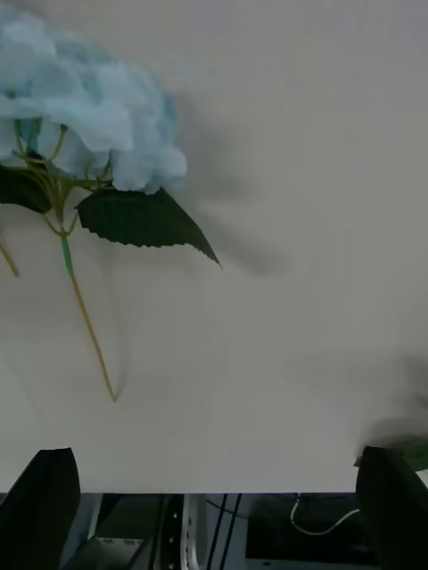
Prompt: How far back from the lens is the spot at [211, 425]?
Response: 321 millimeters

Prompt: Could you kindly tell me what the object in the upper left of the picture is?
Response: A light blue flower with leaves

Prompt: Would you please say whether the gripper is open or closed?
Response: The gripper is open, with its two fingers wide apart.

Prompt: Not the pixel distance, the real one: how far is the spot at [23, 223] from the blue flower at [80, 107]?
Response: 142 millimeters

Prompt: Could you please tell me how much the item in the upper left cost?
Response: I'm sorry, but the photo can't tell me its price.

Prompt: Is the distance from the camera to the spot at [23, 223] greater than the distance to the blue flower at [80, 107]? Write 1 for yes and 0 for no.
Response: 1

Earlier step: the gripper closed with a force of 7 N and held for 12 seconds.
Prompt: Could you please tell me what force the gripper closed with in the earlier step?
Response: 7 N

